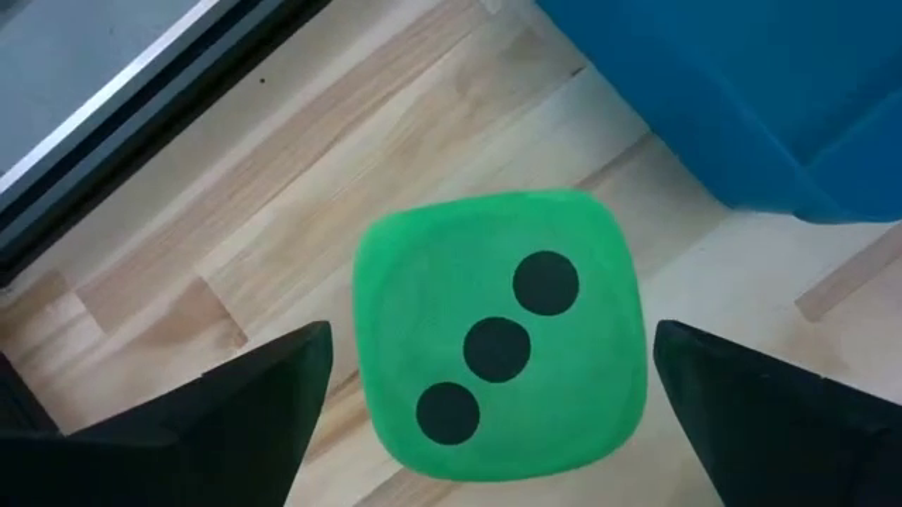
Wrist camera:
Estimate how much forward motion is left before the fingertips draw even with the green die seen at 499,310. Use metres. Something like 0.011 m.
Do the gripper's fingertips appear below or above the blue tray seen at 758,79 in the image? The gripper's fingertips appear below the blue tray seen at 758,79 in the image.
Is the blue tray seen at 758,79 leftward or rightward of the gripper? Right.
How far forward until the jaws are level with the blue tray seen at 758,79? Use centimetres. Approximately 10.6 cm.
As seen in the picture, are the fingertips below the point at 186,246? Yes.
